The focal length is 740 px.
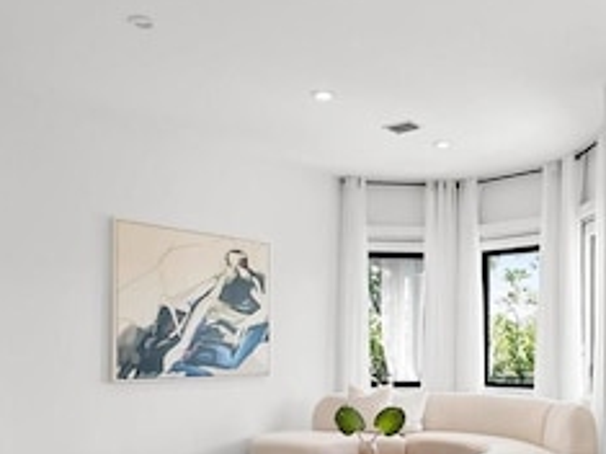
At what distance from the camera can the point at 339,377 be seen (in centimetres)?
693

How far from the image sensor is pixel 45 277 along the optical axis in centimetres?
527

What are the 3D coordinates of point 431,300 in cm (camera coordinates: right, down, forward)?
(126, 72, 700)

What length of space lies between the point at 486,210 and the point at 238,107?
274 centimetres

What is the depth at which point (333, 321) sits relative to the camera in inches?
277

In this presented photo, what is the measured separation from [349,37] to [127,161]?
2311 mm

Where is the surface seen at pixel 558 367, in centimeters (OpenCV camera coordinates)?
(218, 119, 595)

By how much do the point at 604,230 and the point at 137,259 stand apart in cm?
333

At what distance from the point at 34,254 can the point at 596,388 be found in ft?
13.1

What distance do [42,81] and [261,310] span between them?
2.44 meters

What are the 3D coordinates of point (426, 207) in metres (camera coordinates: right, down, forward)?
(1.23, -0.16, 7.19)

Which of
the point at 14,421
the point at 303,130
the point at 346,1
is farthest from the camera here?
the point at 303,130

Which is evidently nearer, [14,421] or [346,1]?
[346,1]

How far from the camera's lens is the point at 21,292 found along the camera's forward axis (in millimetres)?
5145

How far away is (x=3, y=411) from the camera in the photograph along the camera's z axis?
16.2ft

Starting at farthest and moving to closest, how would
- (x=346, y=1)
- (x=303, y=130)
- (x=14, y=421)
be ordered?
(x=303, y=130) → (x=14, y=421) → (x=346, y=1)

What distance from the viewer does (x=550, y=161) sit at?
6.31 meters

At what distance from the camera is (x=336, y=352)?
698 cm

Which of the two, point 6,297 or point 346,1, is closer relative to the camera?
point 346,1

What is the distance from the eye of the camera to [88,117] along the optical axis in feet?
18.5

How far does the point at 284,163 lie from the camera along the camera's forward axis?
22.4 ft

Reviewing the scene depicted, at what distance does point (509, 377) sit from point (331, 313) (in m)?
1.81
